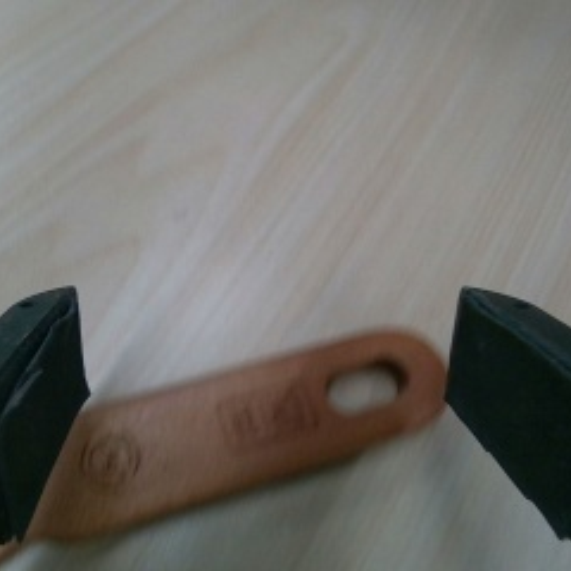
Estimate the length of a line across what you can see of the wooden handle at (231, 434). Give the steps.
Actual size ≈ 2.5 cm
Edge pixels: (216, 376), (246, 489)
Size in pixels = √((246 − 216)² + (489 − 376)²) = 117 px
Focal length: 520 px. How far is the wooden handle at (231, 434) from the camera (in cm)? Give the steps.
Distance = focal length × actual size / size in pixels = 520 × 2.5 / 117 = 11.1 cm
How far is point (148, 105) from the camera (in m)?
0.16
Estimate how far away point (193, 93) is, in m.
0.17
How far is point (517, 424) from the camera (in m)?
0.08
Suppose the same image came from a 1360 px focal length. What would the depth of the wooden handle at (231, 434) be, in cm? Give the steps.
Distance = focal length × actual size / size in pixels = 1360 × 2.5 / 117 = 29.1 cm
